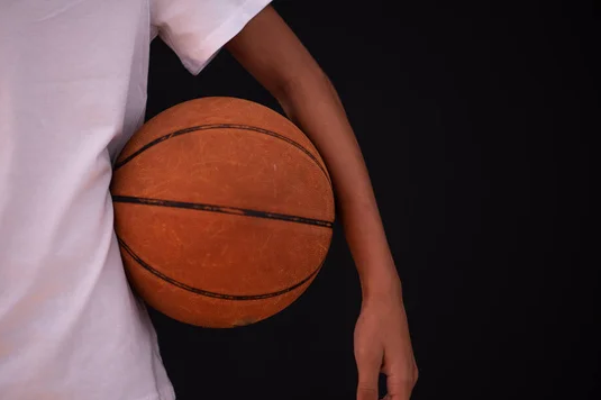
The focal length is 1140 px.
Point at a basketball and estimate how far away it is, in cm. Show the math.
Pixel: (220, 211)
Edge pixels: (202, 99), (238, 324)
Size in the image = √((238 - 202)² + (324 - 99)²) = 228 px
Physical size ≈ 23.8 cm
Distance = focal length · physical size / size in the image = 1140 · 23.8 / 228 = 119.0 cm
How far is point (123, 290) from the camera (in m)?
1.193
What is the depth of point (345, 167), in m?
1.300
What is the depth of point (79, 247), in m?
1.162
